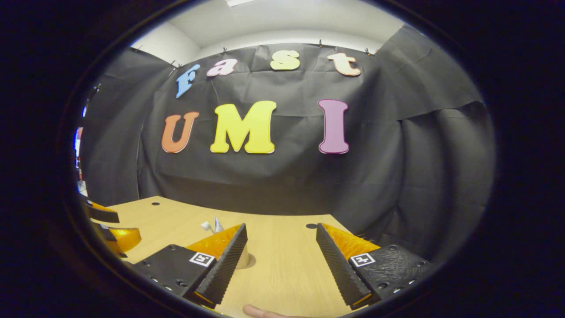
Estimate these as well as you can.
Quick one: depth of pixel (189, 192)?
(A) 115.6 inches
(B) 70.7 inches
(C) 26.4 inches
(D) 43.2 inches
C
Distance of pixel (176, 157) from the lens?
(A) 27.2 inches
(B) 14.8 inches
A
How far into the scene is pixel (323, 208), counting from the camera?
(A) 26.6 inches
(B) 44.6 inches
A
